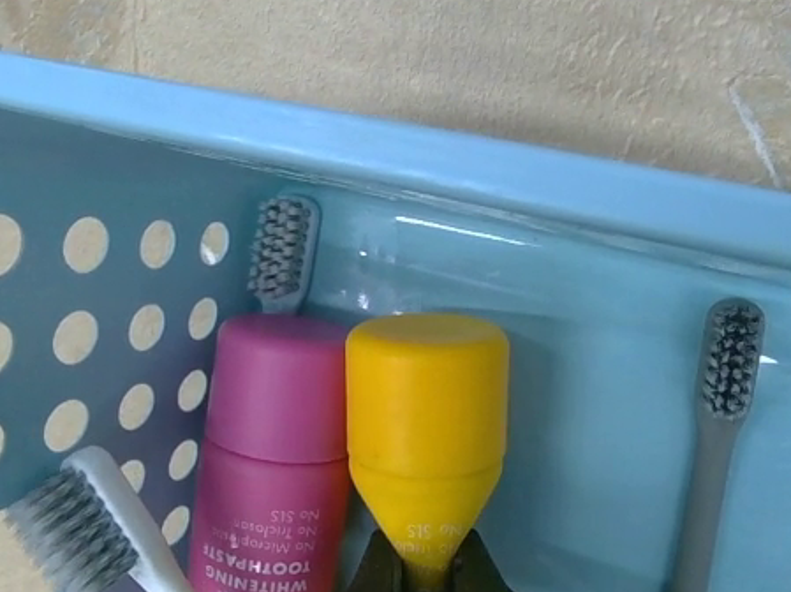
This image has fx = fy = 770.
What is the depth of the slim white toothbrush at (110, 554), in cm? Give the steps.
Real span ≈ 1.9 cm
Endpoints: (56, 591), (156, 524)
Span in the image = sqrt((156 - 56)^2 + (591 - 524)^2) = 120 px
Depth = focal length * real span / span in the image = 770 * 1.9 / 120 = 12.2 cm
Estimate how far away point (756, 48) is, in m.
0.134
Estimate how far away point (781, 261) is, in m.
0.062
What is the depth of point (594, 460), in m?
0.150
